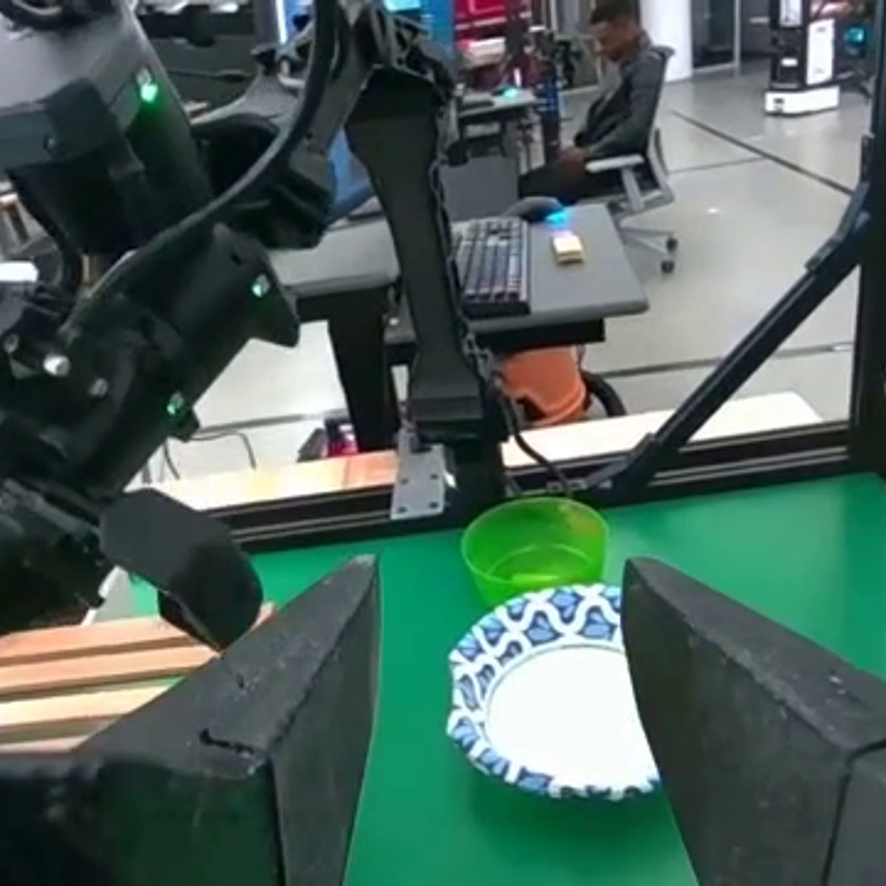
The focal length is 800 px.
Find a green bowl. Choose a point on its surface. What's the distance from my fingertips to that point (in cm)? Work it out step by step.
Where the fingertips would meet: at (504, 590), depth ≈ 11.0 cm
Green bowl: at (535, 542), depth ≈ 65.9 cm
Forward = object depth − fingertip depth = 65.9 − 11.0 = 54.9 cm
Right of the fingertips ≈ 7.7 cm
Down from the fingertips ≈ 5.7 cm
Distance = √(forward² + right² + down²) = √(54.9² + 7.7² + 5.7²) = 55.7 cm
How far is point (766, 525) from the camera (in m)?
0.666
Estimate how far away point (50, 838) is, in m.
0.035
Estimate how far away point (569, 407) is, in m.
2.026
